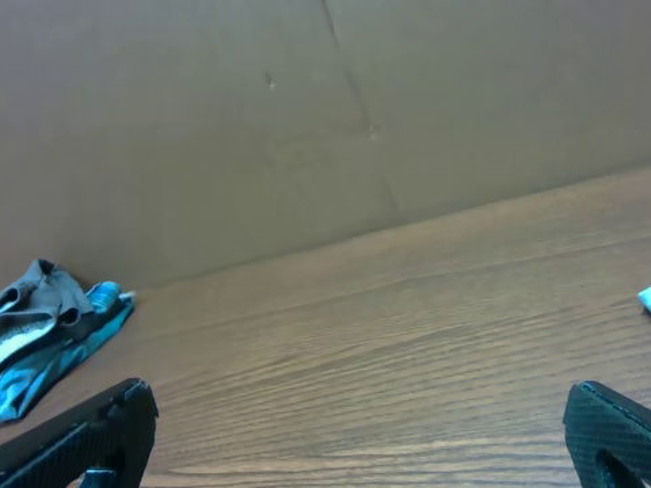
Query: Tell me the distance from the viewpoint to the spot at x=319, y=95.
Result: 585 millimeters
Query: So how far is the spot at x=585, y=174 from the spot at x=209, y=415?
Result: 549 millimeters
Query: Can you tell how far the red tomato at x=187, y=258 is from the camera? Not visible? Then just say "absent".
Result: absent
